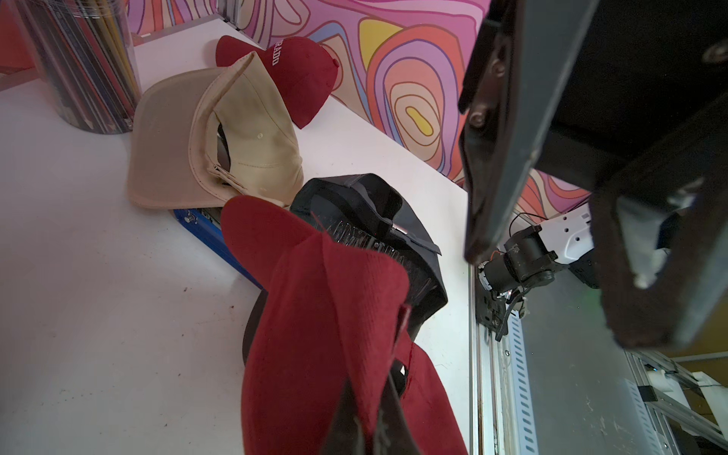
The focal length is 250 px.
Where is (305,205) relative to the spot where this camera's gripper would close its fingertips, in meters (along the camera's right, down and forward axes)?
(-0.075, -0.072, 0.226)

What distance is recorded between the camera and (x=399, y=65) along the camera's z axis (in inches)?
23.33

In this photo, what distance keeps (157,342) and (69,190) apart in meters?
0.19

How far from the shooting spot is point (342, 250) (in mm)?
93

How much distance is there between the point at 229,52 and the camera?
0.47 meters

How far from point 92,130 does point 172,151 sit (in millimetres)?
102

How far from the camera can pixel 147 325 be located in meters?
0.25

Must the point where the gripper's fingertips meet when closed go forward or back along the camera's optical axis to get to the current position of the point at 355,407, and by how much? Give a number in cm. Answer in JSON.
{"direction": "back", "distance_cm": 2.8}

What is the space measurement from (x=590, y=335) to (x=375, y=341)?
2.545 ft

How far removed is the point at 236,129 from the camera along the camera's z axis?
36.3 centimetres

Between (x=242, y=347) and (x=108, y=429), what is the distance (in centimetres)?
10.9

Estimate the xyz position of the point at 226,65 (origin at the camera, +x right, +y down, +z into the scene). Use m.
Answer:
(-0.251, -0.268, 0.460)

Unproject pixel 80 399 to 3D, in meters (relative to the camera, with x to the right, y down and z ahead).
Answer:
(-0.237, 0.137, 0.211)

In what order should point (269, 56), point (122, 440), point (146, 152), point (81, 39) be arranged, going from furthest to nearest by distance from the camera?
point (269, 56) > point (146, 152) > point (81, 39) > point (122, 440)

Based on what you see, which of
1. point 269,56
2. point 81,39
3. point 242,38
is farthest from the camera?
point 242,38

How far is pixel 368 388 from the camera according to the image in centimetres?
7.0

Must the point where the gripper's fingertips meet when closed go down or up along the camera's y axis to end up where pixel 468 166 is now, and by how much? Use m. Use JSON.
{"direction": "up", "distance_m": 0.074}

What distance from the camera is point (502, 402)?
395 millimetres

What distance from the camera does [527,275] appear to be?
0.43 m

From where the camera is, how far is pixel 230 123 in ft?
1.15

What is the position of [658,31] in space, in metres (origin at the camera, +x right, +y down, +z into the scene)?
(0.094, -0.058, 0.082)

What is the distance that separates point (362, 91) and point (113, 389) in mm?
664

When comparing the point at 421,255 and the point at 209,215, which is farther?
the point at 209,215

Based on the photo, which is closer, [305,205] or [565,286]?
[305,205]

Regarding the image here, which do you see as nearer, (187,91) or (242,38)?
(187,91)

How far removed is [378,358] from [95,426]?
28.7 centimetres

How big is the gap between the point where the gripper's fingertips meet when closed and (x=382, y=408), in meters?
0.03
